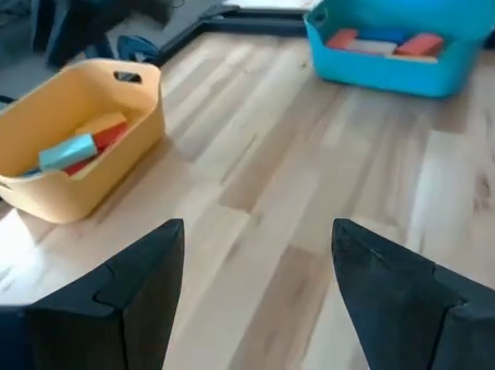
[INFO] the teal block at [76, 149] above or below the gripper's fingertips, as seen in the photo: above
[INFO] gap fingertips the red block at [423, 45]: 449 millimeters
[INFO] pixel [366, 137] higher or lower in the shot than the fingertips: higher
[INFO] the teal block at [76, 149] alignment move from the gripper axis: left: 183 millimeters, then down: 54 millimeters
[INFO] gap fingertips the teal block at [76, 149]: 346 millimeters
